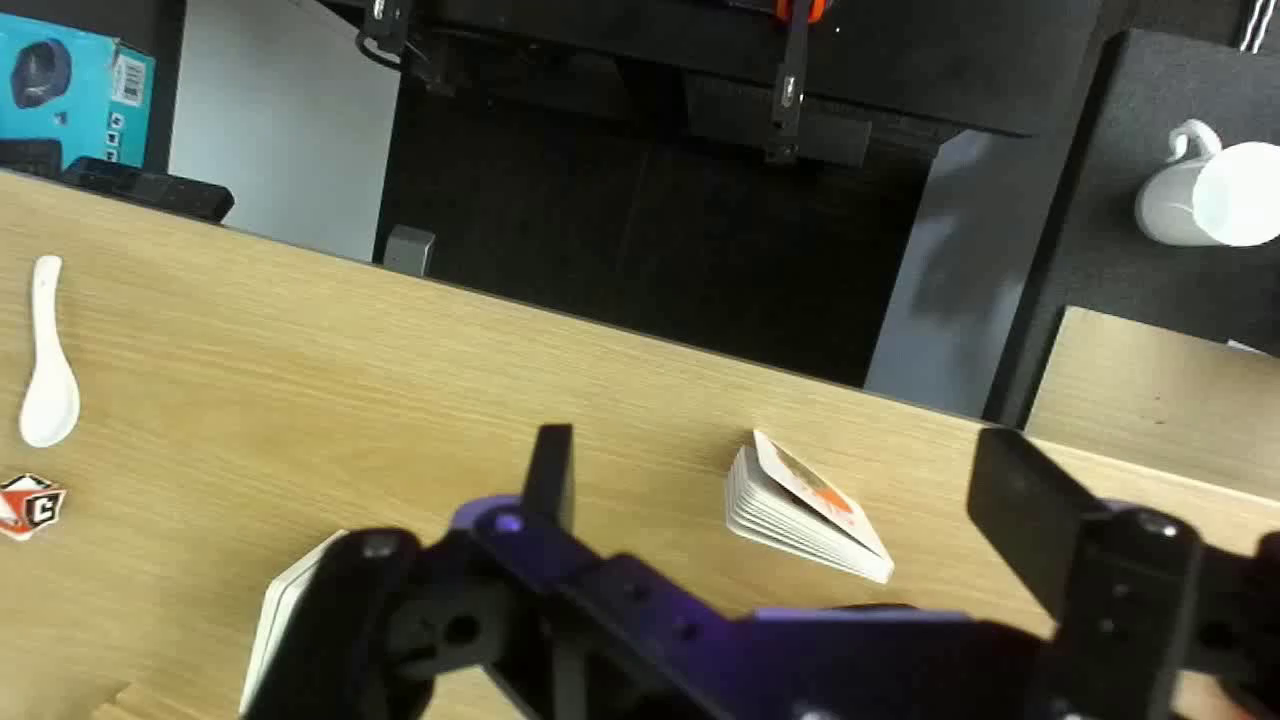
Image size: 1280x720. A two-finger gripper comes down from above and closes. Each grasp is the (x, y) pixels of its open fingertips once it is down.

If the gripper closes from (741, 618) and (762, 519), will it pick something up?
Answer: No

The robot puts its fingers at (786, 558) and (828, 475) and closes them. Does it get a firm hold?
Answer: Yes

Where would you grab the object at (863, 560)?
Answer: [[772, 558], [826, 473]]

